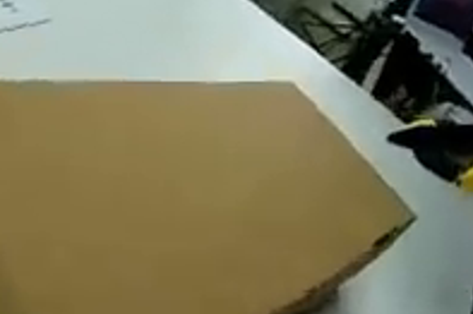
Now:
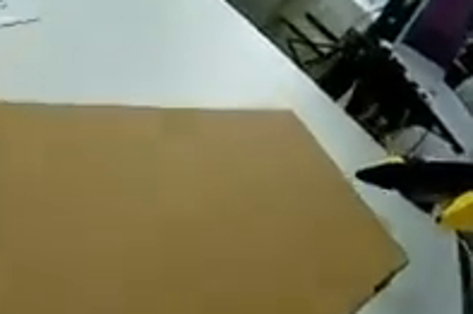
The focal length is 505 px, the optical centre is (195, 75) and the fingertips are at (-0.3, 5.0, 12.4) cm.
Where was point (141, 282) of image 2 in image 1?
[137, 229]
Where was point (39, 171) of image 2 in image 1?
[39, 137]
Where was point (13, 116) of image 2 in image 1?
[18, 92]
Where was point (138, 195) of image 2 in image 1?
[133, 154]
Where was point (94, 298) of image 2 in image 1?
[91, 242]
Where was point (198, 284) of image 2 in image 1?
[192, 230]
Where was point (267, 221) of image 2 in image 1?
[264, 177]
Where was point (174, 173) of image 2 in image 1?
[174, 138]
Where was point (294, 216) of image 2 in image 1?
[296, 174]
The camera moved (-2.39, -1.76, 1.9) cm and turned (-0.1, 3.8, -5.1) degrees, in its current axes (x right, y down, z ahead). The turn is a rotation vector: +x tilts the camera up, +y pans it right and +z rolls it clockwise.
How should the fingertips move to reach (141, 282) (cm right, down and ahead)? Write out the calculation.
In image 1: (137, 229)
Lens distortion: too large to triangulate
Depth by eye ≈ 18.0 cm
Right of the camera ≈ -2.0 cm
Down from the camera ≈ 7.9 cm
Offset = (right, down, depth) - fingertips = (-2.0, 7.9, 18.0) - (-0.3, 5.0, 12.4) = (-1.7, 2.9, 5.6) cm
Would closing now pinch that exact spot? no
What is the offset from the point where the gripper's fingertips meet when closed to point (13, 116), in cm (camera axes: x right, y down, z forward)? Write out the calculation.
In image 1: (18, 92)
Lens distortion: small
Without the rotation = (18, 92) rotated by (0.1, -3.8, 5.1) degrees = (-21, 74)
Disparity in y = 74 - 116 = -42 px
Pixels from centre = 74 - 75 = -1 px
Depth = (focal length * move down - pixels from centre * move ahead) / disparity = (505 * (-1.76) - (-1) * 1.9) / (-42) = (-888.8 - (-1.9)) / (-42) = -886.9 / (-42) = 21.1 cm
Right of the camera ≈ -8.0 cm
Down from the camera ≈ 1.8 cm
Offset = (right, down, depth) - fingertips = (-8.0, 1.8, 21.1) - (-0.3, 5.0, 12.4) = (-7.7, -3.2, 8.7) cm
Would closing now pinch that exact spot? no
